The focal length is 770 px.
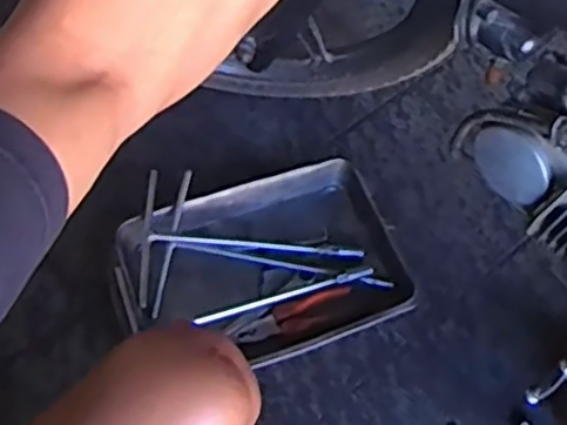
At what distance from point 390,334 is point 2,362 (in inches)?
18.35

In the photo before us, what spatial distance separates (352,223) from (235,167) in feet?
0.59

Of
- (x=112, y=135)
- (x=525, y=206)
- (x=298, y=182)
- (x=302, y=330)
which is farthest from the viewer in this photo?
(x=298, y=182)

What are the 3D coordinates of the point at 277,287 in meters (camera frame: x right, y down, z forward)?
(-0.007, 0.095, 0.978)

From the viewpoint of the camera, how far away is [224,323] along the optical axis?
3.087ft

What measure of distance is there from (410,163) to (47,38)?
2.614 feet

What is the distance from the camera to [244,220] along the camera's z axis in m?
1.02

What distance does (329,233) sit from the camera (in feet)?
3.34

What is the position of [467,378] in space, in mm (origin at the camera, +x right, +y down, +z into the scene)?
(223, 201, 925)

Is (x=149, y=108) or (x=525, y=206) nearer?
(x=149, y=108)

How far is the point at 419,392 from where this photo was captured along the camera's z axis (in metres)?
0.92

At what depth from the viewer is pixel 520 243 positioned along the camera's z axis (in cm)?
102.9

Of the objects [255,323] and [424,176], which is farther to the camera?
[424,176]

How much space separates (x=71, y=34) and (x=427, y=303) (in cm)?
72.3

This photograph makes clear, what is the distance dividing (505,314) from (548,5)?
1.698ft

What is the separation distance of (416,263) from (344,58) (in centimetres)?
29.8

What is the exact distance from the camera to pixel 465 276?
3.293 ft

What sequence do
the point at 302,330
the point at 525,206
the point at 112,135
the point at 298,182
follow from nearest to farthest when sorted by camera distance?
the point at 112,135 → the point at 525,206 → the point at 302,330 → the point at 298,182

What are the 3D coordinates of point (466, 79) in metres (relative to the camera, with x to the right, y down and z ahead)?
(0.279, -0.203, 1.166)

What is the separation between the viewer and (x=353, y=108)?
1.15 metres

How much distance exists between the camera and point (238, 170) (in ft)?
3.46

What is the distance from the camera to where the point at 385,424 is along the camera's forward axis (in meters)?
0.90

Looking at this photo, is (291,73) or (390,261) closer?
(390,261)
